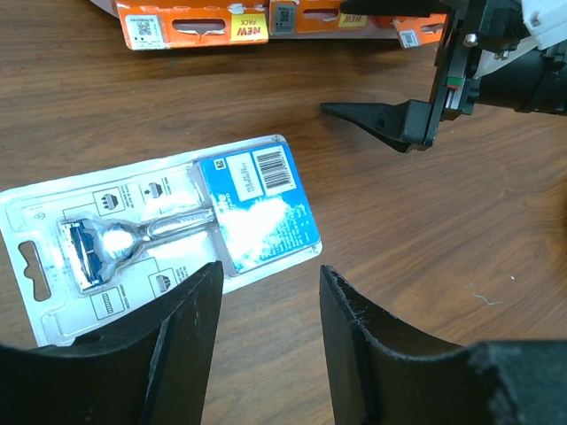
**Identify the one closer to the camera: point (1, 269) or point (483, 173).**
point (1, 269)

**From this vantage point, how far off is point (536, 28)?**
about 13.1 centimeters

**Along the viewing direction, how far away is point (198, 229)?**
about 23.8 centimeters

